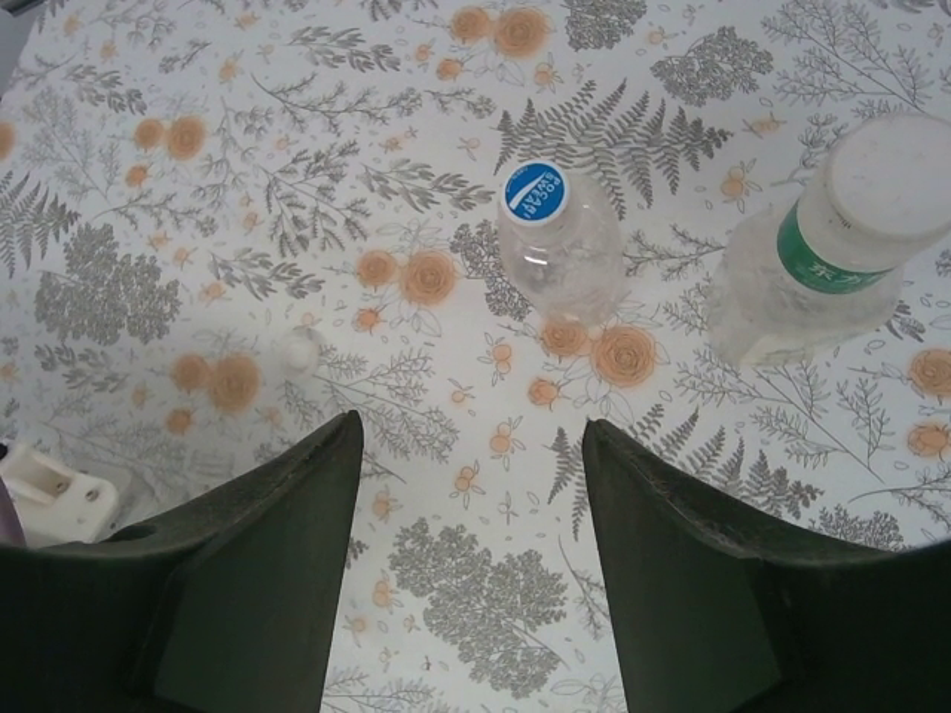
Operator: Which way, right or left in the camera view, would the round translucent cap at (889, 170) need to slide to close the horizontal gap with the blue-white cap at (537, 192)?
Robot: Left
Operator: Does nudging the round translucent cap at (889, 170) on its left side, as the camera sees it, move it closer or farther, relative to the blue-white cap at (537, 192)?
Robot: Farther
